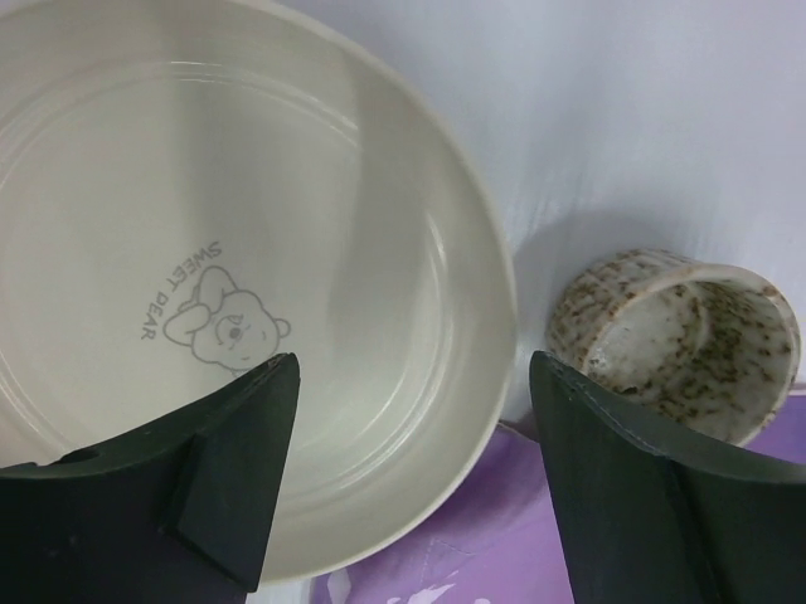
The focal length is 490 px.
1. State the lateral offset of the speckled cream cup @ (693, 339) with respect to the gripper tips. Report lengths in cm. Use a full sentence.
The left/right displacement of the speckled cream cup @ (693, 339) relative to the tool tip is 10.7 cm to the right.
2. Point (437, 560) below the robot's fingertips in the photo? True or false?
True.
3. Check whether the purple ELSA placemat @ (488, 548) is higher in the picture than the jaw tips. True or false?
False.
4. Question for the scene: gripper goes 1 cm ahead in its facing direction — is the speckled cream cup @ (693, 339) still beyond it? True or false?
True
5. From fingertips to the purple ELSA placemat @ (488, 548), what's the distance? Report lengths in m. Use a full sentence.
The gap from the gripper tips to the purple ELSA placemat @ (488, 548) is around 0.118 m.
